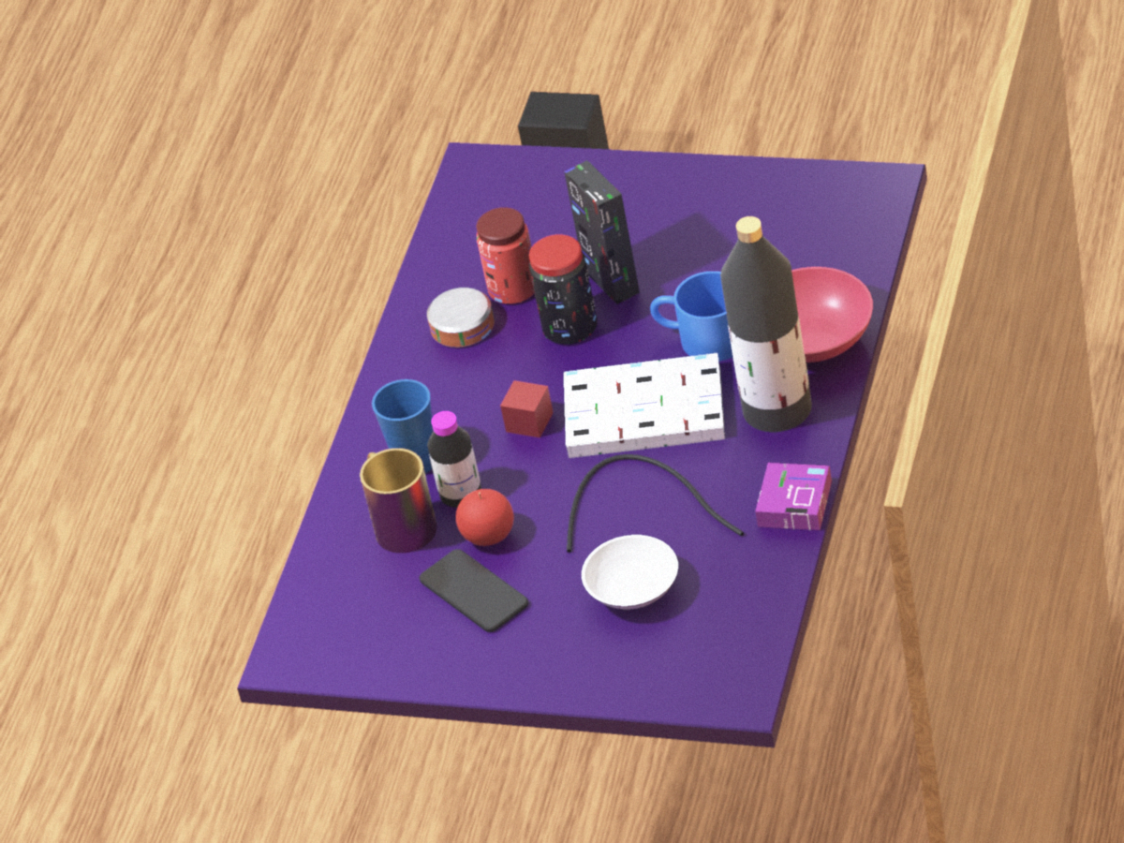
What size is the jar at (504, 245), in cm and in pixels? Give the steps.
Physical size: about 12.9 cm
Endpoints: (496, 208), (517, 302)
Size in pixels = sqrt((517 - 496)^2 + (302 - 208)^2) = 96 px
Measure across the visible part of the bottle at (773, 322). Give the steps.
Physical size: about 8.7 cm
Endpoints: (729, 330), (798, 318)
Size in pixels = sqrt((798 - 729)^2 + (330 - 318)^2) = 70 px
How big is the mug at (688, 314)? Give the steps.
Physical size: about 9.8 cm
Endpoints: (684, 281), (695, 355)
Size in pixels = sqrt((695 - 684)^2 + (355 - 281)^2) = 75 px
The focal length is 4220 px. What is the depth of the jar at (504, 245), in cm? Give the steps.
Distance from the camera = focal length * physical size / size in pixels = 4220 * 12.9 / 96 = 567.1 cm
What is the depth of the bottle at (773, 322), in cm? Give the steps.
Distance from the camera = focal length * physical size / size in pixels = 4220 * 8.7 / 70 = 524.5 cm
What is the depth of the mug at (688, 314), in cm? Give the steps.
Distance from the camera = focal length * physical size / size in pixels = 4220 * 9.8 / 75 = 551.4 cm
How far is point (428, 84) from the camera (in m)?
7.31
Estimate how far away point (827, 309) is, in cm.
545.2
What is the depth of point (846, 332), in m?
5.42
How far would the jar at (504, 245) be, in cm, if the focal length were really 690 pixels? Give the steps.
Distance from the camera = focal length * physical size / size in pixels = 690 * 12.9 / 96 = 92.7 cm
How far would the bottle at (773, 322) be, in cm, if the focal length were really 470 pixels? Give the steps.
Distance from the camera = focal length * physical size / size in pixels = 470 * 8.7 / 70 = 58.4 cm
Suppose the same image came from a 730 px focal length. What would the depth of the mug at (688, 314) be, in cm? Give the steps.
Distance from the camera = focal length * physical size / size in pixels = 730 * 9.8 / 75 = 95.4 cm
